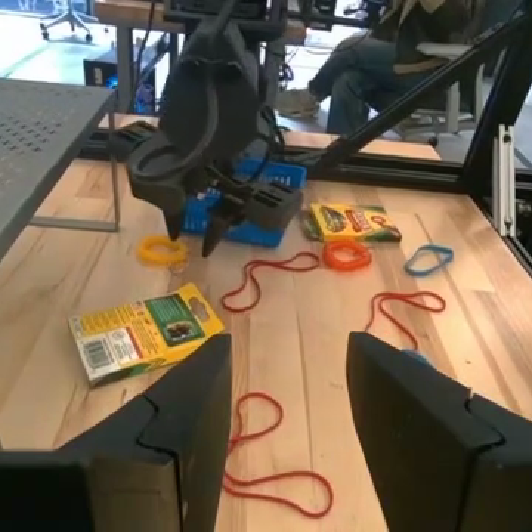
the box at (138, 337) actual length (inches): 4.5
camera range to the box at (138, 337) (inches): 15.4
